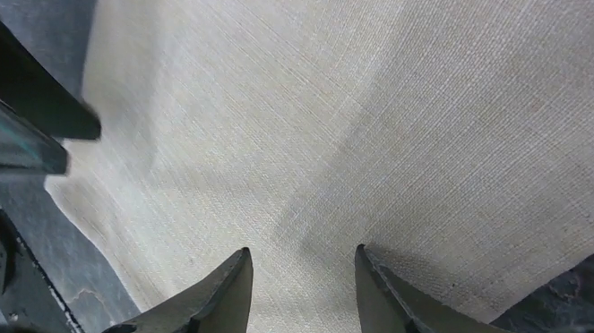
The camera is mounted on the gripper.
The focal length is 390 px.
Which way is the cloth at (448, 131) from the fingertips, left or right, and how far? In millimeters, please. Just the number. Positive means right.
+48
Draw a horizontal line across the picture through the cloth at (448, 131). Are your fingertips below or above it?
below
